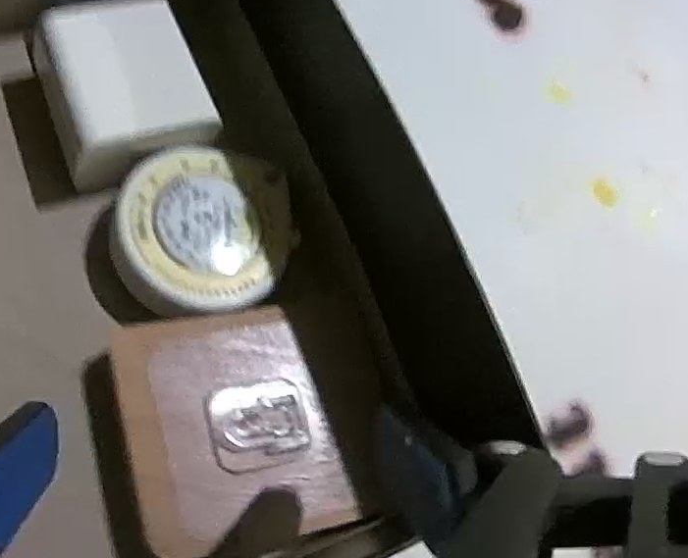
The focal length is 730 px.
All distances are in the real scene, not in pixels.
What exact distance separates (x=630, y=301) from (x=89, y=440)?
0.739 feet

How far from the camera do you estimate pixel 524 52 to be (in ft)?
1.103

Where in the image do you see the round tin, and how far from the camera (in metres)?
(197,231), 0.212 metres

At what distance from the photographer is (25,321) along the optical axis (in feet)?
0.653

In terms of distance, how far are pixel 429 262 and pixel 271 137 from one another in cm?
7.5

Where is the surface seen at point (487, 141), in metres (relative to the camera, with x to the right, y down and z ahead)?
(0.061, -0.057, 0.301)

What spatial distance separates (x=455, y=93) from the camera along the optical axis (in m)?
0.306

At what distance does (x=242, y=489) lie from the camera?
0.190 m

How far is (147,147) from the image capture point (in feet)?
0.694

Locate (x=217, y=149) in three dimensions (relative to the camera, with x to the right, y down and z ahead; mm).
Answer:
(-42, -43, 238)

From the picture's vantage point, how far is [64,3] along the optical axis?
0.228 metres

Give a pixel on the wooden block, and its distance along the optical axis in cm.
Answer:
(245, 427), 19.7 cm

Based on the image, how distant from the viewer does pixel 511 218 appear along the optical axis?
29.0cm

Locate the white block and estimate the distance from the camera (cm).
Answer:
[124,90], 20.7 cm

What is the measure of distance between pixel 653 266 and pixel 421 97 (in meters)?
0.132

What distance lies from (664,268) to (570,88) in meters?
0.097

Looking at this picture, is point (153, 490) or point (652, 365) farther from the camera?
point (652, 365)

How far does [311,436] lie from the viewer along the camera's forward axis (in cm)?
20.3

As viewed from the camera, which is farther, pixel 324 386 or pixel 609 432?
pixel 609 432

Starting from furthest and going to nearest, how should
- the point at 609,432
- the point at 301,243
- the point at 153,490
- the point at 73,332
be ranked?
the point at 609,432 > the point at 301,243 > the point at 73,332 > the point at 153,490
